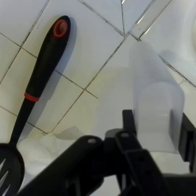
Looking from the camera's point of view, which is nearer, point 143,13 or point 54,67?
point 143,13

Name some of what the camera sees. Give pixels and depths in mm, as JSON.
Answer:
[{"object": "black slotted spatula", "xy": [43, 61], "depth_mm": 315}]

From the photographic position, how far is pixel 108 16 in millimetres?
302

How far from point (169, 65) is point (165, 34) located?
4.8 centimetres

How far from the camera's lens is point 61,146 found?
0.352 m

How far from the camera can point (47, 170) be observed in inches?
3.91

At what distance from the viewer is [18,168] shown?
0.421 meters

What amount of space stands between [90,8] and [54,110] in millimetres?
172

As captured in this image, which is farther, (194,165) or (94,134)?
(94,134)

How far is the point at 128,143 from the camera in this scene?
0.117 metres

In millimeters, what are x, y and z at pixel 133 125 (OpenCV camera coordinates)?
(23, 17, 140)

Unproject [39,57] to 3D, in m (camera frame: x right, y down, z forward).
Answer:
(-0.080, -0.056, 0.317)

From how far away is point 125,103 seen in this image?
0.361m

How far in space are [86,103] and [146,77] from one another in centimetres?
21.5

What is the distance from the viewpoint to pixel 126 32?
30.9 centimetres

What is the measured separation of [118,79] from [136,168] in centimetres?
25.9

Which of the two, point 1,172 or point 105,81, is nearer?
point 105,81

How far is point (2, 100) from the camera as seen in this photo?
1.242 ft
